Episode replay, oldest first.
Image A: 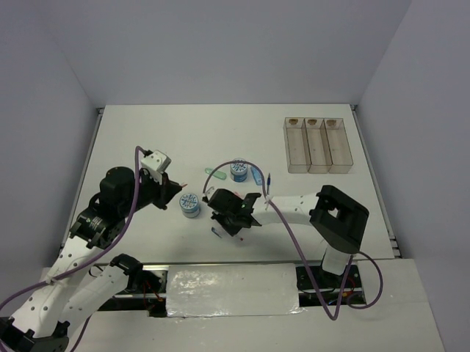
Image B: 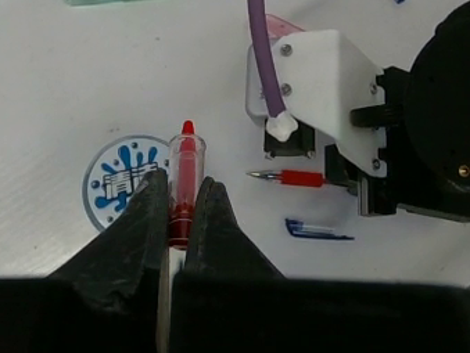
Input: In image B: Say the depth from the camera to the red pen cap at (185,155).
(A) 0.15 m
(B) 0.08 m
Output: A
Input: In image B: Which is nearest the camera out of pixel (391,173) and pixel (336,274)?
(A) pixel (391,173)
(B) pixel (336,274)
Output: A
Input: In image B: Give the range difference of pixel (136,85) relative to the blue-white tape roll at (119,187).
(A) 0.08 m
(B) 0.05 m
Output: A
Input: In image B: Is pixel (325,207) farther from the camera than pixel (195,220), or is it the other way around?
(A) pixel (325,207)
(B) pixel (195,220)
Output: A
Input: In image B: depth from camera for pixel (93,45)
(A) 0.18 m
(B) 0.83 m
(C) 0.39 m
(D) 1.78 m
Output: C
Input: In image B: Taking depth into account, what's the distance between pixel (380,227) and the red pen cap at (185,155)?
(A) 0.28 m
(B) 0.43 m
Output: A
